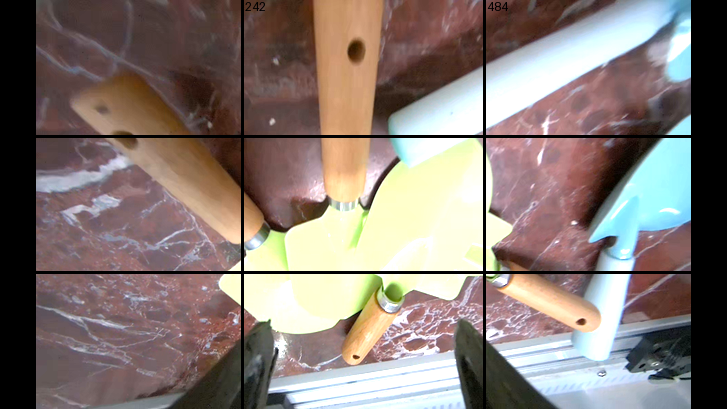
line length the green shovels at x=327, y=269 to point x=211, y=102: 11.2 cm
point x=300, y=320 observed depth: 17.9 cm
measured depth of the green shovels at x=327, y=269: 16.0 cm
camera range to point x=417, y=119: 10.1 cm
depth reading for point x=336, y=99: 8.9 cm
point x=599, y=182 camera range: 15.1 cm
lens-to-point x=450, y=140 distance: 10.5 cm
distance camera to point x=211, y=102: 11.0 cm
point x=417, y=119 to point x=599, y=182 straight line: 14.3 cm
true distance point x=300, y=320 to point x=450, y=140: 16.2 cm
